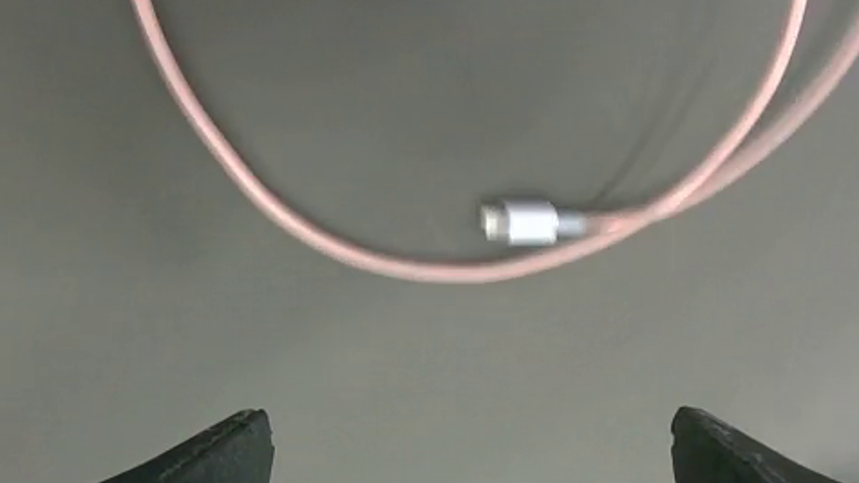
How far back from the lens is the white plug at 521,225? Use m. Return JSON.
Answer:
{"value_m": 0.193}
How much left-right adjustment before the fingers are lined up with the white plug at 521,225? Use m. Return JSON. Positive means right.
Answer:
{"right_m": 0.014}
